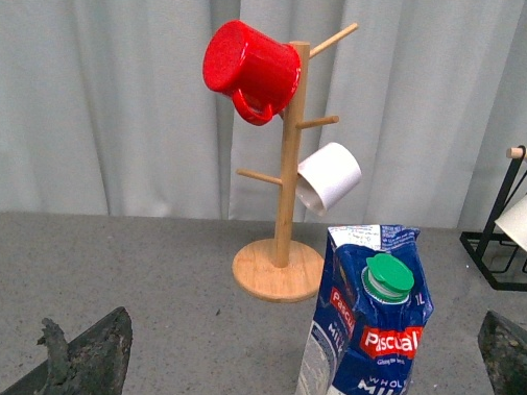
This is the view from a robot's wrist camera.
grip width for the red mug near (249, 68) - 94 mm
